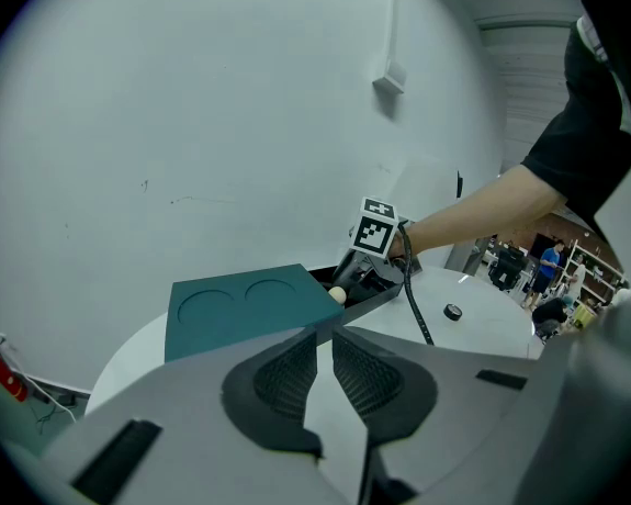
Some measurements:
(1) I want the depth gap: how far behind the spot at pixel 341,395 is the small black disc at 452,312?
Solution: 0.148 m
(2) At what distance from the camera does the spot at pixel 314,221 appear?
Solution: 0.417 m
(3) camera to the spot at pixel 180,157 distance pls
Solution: 0.231 m
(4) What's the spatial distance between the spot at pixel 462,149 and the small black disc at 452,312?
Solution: 0.837 m
